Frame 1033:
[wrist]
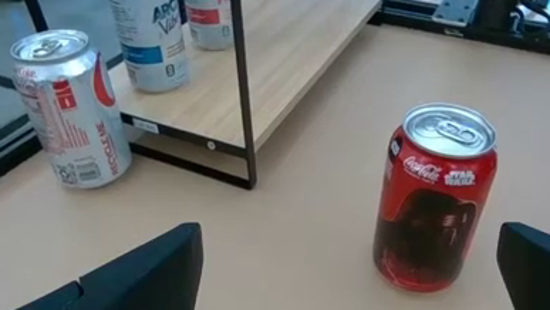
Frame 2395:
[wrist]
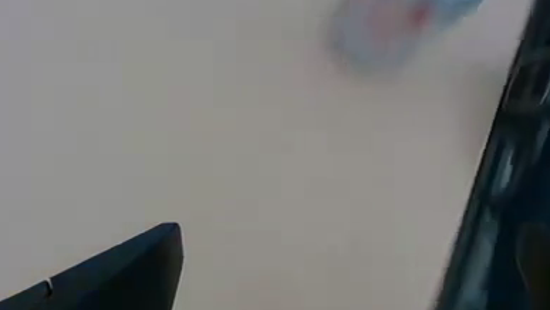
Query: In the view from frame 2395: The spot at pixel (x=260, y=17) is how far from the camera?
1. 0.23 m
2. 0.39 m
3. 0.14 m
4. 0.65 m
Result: 2
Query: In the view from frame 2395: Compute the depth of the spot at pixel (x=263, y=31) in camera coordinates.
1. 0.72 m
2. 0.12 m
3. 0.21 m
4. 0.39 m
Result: 4
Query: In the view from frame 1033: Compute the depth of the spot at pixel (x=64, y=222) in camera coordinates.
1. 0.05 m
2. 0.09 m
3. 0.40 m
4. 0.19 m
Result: 3
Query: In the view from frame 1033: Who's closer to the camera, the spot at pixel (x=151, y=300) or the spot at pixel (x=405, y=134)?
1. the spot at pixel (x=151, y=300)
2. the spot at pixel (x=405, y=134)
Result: 1
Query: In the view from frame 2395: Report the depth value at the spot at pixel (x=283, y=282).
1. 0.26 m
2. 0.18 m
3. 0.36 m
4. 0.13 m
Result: 3
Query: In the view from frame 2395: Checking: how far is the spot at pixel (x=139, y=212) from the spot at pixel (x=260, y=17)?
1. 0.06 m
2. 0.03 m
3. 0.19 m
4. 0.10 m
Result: 3
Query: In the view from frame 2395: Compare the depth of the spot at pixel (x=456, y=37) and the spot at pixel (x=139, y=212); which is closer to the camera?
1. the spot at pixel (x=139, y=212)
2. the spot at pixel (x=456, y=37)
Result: 1
